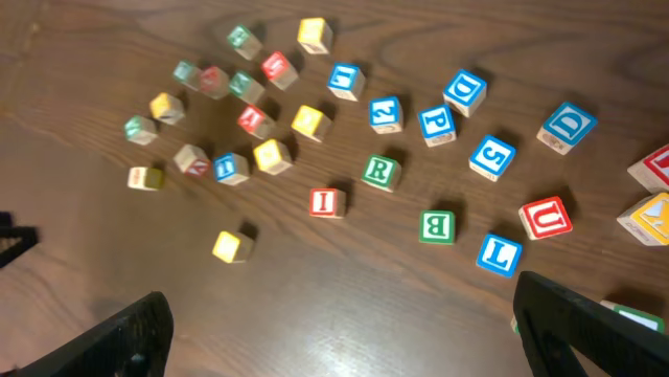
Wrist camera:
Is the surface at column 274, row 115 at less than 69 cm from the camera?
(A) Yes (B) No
A

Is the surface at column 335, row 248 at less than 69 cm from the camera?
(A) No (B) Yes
B

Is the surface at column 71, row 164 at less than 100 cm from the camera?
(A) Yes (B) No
A

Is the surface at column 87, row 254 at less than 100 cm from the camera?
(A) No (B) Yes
B

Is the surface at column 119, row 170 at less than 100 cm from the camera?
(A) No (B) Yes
B

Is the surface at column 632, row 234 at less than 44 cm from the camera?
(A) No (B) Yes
B

